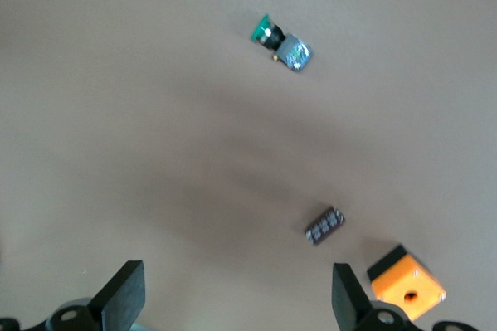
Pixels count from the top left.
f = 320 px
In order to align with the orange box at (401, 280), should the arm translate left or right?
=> right
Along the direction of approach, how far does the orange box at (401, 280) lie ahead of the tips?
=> 28.6 centimeters
